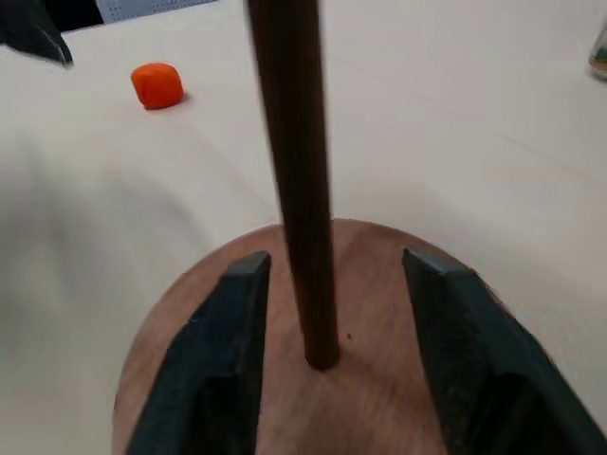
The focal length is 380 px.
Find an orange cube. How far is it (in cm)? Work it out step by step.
Position in the image: (156, 84)
Edge pixels: (136, 94), (180, 75)
Apparent span = √((180 − 136)² + (94 − 75)²) = 48 px
True span ≈ 4.1 cm
Depth = focal length × true span / apparent span = 380 × 4.1 / 48 = 32.5 cm
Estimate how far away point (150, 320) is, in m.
0.15
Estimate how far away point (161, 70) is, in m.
0.32
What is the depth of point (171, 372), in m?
0.06
